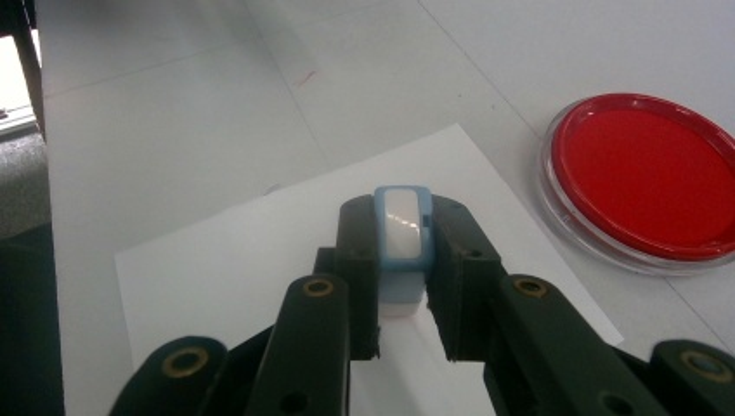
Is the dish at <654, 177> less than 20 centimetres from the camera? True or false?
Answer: True.
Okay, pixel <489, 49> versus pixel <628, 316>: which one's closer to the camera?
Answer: Pixel <628, 316>.
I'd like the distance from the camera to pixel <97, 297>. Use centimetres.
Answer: About 13.1 centimetres.
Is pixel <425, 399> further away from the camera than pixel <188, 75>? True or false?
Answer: False.
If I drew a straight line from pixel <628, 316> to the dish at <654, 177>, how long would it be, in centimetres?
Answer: About 5.5 centimetres.
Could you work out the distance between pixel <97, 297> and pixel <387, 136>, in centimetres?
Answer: About 12.7 centimetres.
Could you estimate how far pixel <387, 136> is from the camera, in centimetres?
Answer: About 16.8 centimetres.
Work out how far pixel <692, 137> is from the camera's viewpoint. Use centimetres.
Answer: About 15.3 centimetres.
